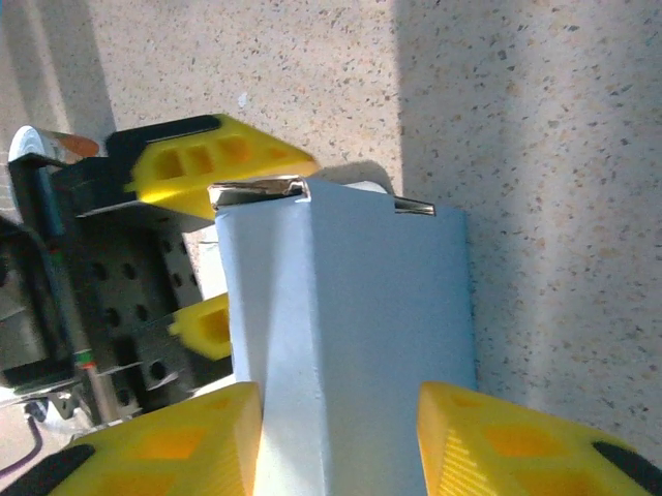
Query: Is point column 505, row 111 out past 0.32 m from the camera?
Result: no
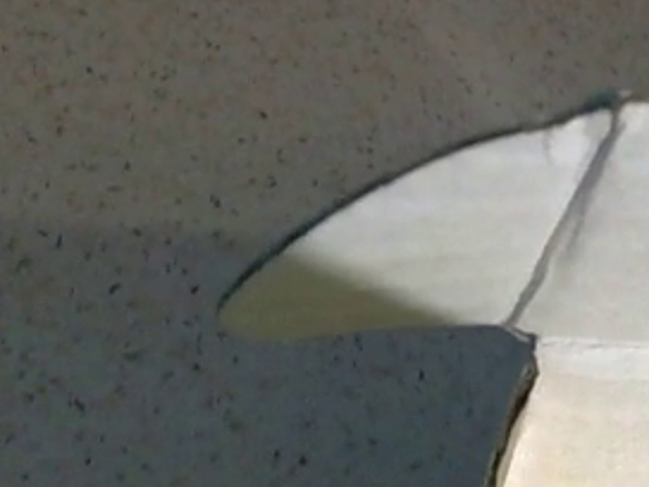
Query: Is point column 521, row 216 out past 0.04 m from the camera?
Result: yes
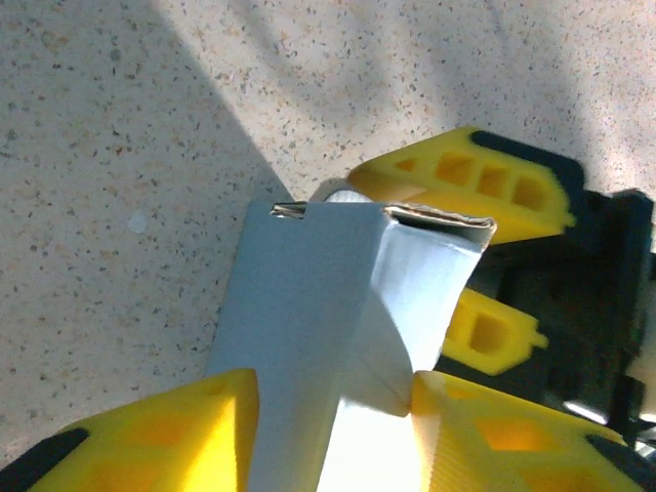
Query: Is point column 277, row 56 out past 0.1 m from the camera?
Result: yes
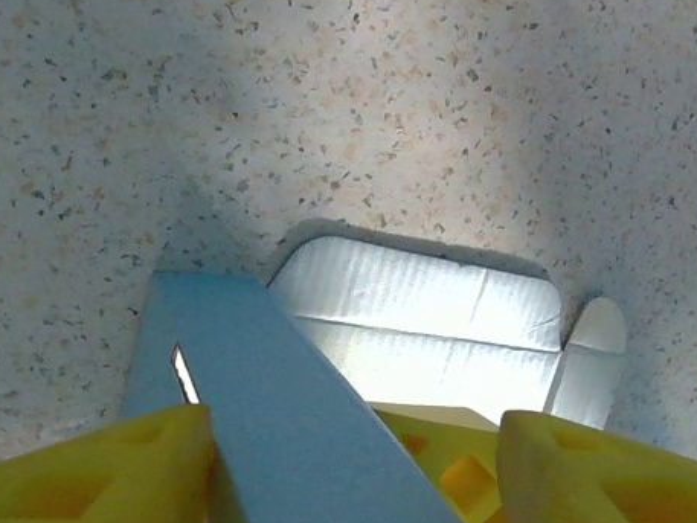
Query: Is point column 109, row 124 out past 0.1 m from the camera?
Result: yes
